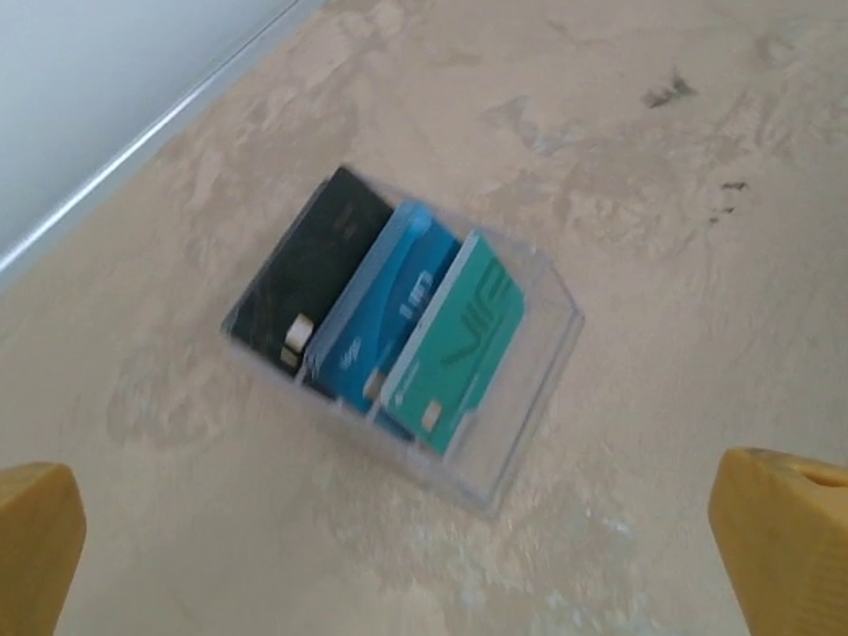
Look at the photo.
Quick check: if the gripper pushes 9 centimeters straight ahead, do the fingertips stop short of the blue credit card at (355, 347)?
Yes
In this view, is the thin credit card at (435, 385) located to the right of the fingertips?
Yes
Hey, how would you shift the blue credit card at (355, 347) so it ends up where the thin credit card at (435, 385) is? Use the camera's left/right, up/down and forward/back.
Right 3.3 centimeters, down 1.6 centimeters and forward 0.1 centimeters
